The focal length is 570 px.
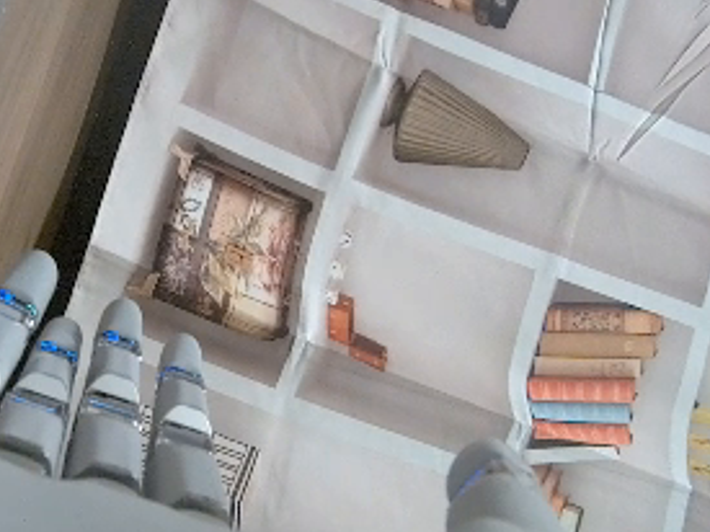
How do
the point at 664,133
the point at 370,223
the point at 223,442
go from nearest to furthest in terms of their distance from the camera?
the point at 223,442 → the point at 370,223 → the point at 664,133

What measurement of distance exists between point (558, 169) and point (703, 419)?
9.86 inches

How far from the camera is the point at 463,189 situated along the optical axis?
1.865 ft

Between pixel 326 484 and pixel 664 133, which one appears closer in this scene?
pixel 326 484

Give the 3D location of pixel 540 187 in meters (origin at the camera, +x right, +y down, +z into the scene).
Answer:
(0.158, -0.061, 0.591)

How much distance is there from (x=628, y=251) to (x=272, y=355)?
0.349 m

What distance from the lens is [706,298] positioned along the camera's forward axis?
62.5 cm

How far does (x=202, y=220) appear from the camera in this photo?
0.470 metres

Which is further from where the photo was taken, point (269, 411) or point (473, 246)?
point (473, 246)

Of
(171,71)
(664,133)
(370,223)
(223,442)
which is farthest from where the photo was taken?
(664,133)

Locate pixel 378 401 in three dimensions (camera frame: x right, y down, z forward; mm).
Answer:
(16, 106, 489)

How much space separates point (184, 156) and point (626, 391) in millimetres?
442

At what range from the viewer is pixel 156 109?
473 millimetres

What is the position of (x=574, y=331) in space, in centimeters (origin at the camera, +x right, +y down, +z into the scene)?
(18.9, 5.9, 58.1)

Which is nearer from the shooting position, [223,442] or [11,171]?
[11,171]

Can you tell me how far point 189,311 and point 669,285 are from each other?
1.461ft

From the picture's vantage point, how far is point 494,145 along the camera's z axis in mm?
578

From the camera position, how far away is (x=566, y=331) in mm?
579

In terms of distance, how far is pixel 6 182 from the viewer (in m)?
0.312

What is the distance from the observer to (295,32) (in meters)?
0.528

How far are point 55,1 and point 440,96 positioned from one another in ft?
1.121

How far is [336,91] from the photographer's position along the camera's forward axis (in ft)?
1.757

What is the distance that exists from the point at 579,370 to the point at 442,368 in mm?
135
